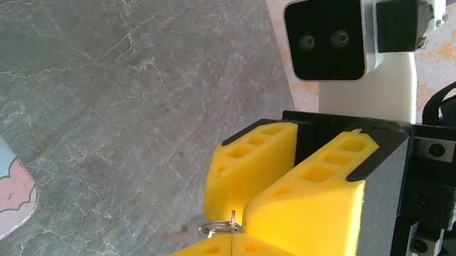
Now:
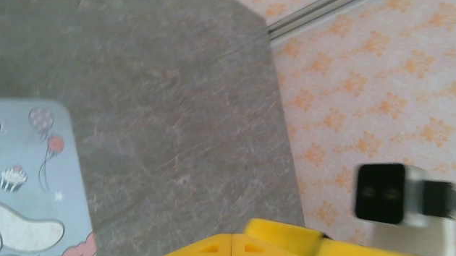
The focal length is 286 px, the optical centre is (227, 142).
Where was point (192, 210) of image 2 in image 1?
[167, 102]
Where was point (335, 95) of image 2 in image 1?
out of view
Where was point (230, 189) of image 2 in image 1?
[208, 69]
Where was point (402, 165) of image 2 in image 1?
moved
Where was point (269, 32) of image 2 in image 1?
out of view
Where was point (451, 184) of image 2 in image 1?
moved
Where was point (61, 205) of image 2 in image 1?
out of view
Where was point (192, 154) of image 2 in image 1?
[151, 28]
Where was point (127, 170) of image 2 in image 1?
[61, 60]
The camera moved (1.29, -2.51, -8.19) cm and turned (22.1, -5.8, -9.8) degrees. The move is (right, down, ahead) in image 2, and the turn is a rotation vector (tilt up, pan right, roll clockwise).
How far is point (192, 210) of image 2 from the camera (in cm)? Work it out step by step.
Match in image 1: (167, 102)
Lens distortion: small
Corrected for the turn = (167, 102) rotated by (-22.1, 5.8, 9.8) degrees = (194, 206)
Parallax in y = 206 - 210 = -4 px, too small to triangulate
Depth ~ 39.3 cm
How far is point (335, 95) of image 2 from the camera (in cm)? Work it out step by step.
Match in image 1: out of view, so can't triangulate
Depth ~ 67.2 cm
